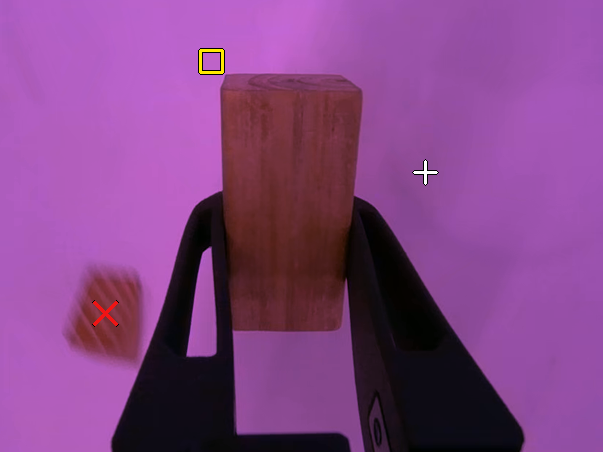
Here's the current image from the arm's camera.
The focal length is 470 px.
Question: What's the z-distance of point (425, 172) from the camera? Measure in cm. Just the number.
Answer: 18.9

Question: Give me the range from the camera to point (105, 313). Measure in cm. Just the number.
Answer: 21.4

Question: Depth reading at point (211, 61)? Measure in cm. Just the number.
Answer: 18.0

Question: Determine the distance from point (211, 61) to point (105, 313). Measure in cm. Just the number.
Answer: 12.5

